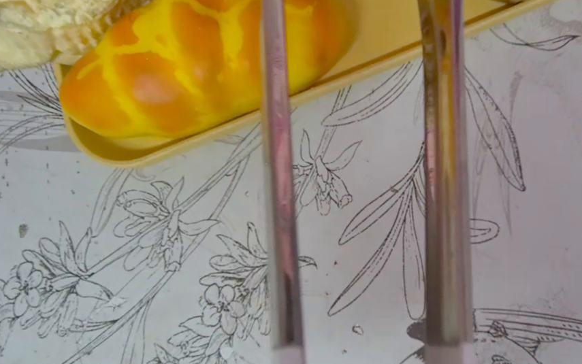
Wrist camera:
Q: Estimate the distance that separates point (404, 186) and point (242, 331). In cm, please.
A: 9.5 centimetres
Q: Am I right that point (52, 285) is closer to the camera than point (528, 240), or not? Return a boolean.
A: false
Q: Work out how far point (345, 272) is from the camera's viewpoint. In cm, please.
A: 20.3 centimetres
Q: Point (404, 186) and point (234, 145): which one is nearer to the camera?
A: point (404, 186)
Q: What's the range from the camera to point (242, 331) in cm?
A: 21.4 centimetres
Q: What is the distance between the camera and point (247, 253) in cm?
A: 22.0 centimetres
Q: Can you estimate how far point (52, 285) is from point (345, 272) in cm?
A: 14.4 centimetres
